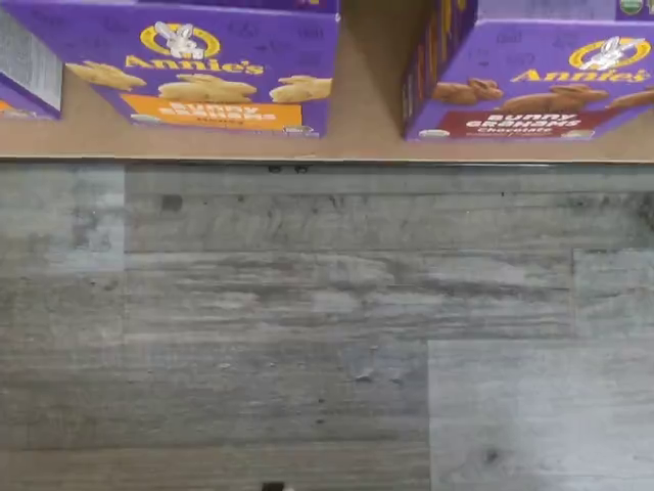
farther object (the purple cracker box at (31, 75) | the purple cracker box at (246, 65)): The purple cracker box at (31, 75)
